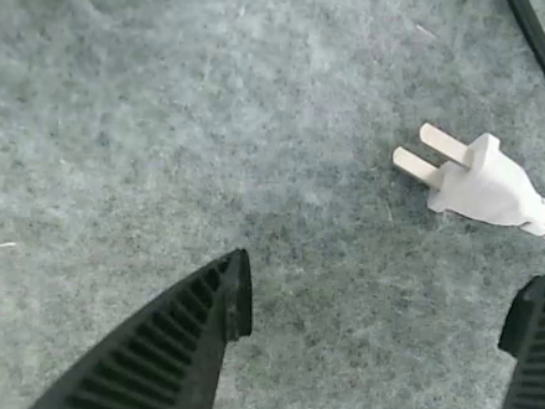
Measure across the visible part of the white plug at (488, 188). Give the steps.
True size ≈ 2.0 cm
Edge pixels: (480, 220), (500, 147)
Size in pixels = √((500 − 480)² + (220 − 147)²) = 76 px
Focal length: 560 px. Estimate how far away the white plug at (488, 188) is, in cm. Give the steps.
Depth = focal length × true size ÷ size in pixels = 560 × 2.0 ÷ 76 = 14.7 cm
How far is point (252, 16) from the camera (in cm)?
14.4
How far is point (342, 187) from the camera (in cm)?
15.0
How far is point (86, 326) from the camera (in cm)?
13.8
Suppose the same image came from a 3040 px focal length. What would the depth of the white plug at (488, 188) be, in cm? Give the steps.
Depth = focal length × true size ÷ size in pixels = 3040 × 2.0 ÷ 76 = 80.0 cm
